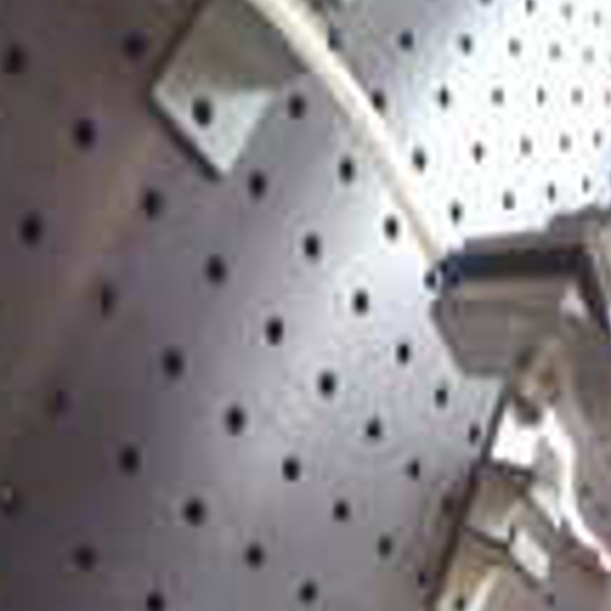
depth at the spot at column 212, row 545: 0.176 meters
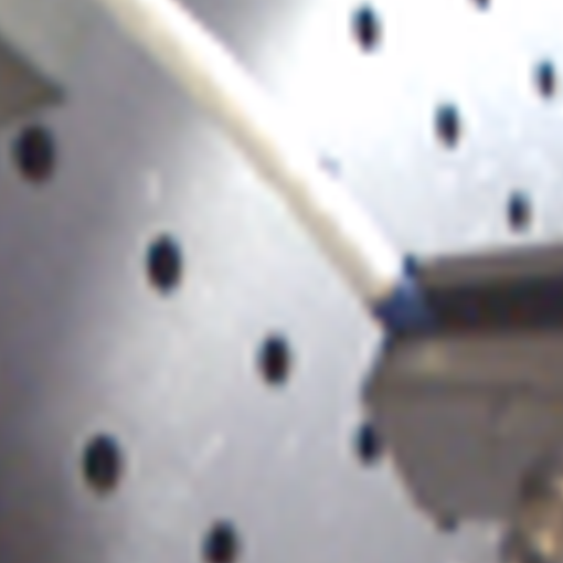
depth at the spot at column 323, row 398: 0.188 meters
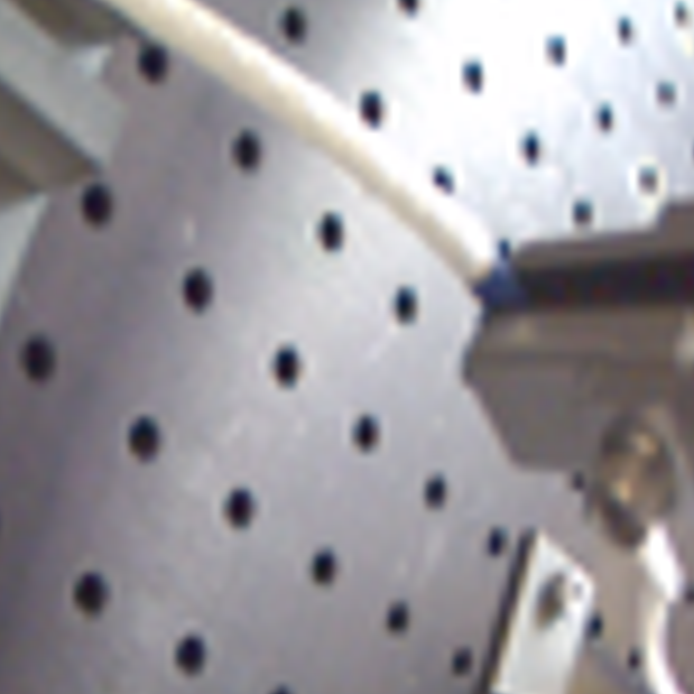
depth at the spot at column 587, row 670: 0.273 meters
